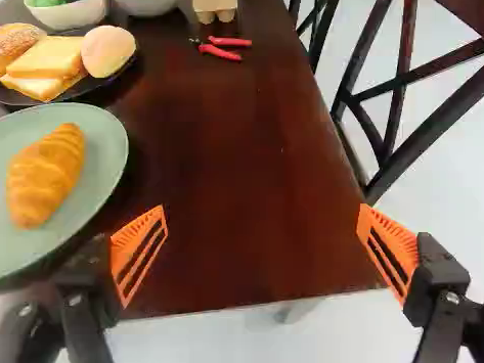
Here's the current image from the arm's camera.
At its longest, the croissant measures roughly 0.119 m.
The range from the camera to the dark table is 0.318 m.
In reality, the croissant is 0.068 m wide.
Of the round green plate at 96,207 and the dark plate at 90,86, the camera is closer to the round green plate.
